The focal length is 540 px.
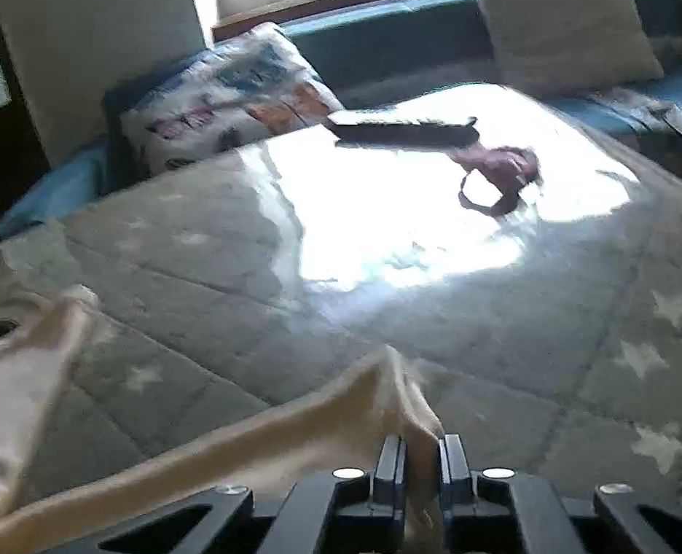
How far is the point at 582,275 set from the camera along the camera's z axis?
9.94 inches

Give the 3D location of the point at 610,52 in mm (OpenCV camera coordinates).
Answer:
(895, -801, 1590)

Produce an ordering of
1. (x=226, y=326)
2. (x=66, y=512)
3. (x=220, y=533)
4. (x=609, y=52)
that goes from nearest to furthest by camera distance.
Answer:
(x=220, y=533) < (x=66, y=512) < (x=226, y=326) < (x=609, y=52)

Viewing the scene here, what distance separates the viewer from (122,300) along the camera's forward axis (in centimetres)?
36.8

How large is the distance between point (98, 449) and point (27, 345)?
160 mm

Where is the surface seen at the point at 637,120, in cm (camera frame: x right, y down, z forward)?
(80.4, -45.3, 129.8)

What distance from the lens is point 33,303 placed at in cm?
42.0

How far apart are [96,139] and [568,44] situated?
1.727m

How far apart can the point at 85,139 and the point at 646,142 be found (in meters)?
1.952

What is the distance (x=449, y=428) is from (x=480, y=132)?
13.24 inches

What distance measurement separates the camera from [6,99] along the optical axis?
2.123 m

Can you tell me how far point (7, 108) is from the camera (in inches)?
77.79

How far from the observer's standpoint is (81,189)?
1.506 m

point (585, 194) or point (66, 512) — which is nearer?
point (66, 512)

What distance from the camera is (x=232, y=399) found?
244mm

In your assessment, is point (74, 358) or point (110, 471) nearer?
point (110, 471)

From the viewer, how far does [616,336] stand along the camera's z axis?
210 mm

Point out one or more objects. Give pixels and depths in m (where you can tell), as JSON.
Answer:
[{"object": "dark remote", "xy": [402, 129], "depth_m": 0.495}, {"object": "pink hair tie", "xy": [500, 174]}, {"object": "cream garment", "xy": [303, 442], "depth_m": 0.178}, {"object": "quilted star cover", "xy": [675, 367], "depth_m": 0.185}]
